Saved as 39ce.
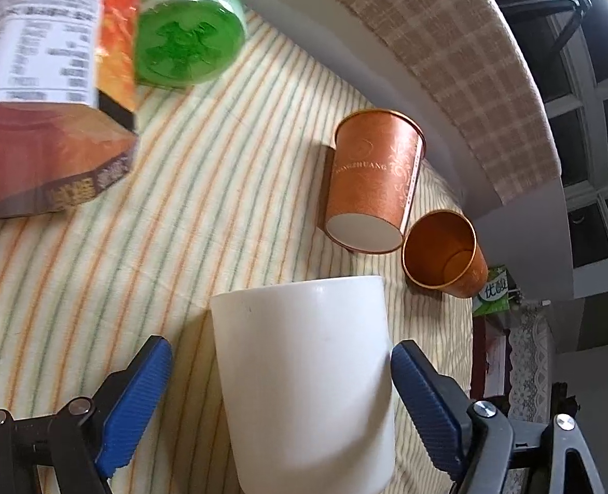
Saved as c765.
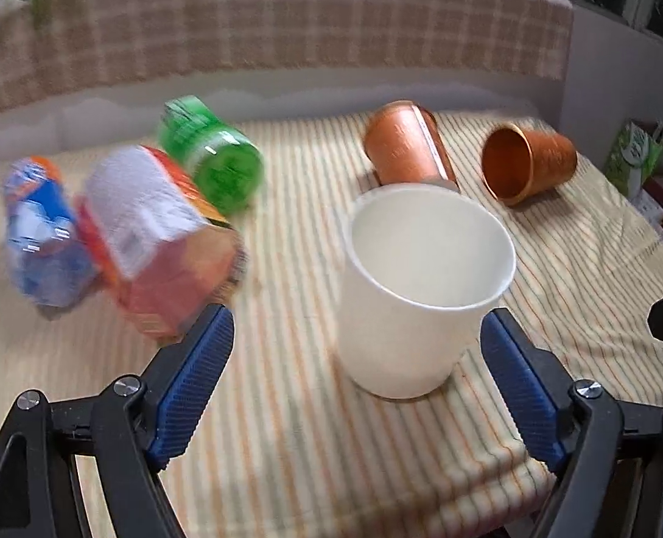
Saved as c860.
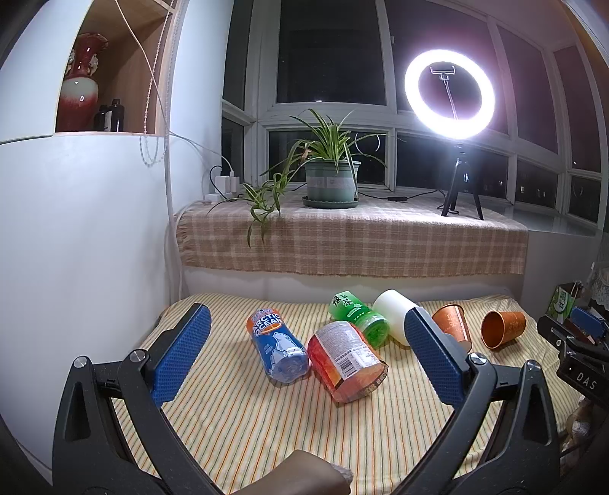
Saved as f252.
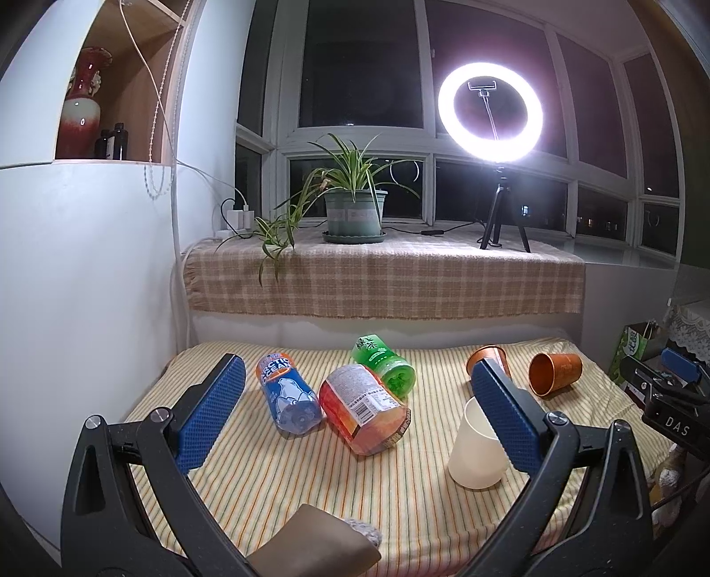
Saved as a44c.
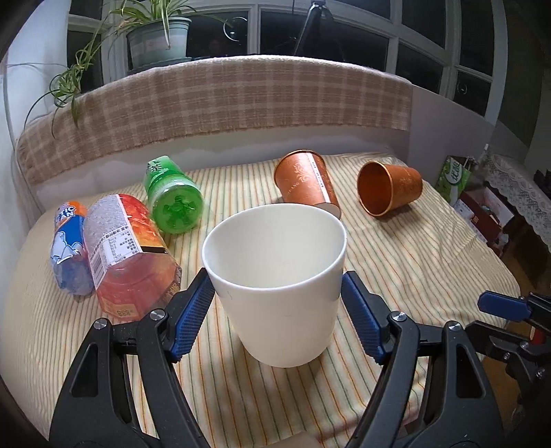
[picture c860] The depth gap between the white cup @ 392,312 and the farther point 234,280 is 17.0 cm.
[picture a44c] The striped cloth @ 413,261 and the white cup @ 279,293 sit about 20.1 cm from each other.
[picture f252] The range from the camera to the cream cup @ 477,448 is 19.7 cm.
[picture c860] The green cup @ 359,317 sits 35.6 cm from the camera.
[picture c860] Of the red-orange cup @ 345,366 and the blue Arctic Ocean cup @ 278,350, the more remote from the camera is the blue Arctic Ocean cup.
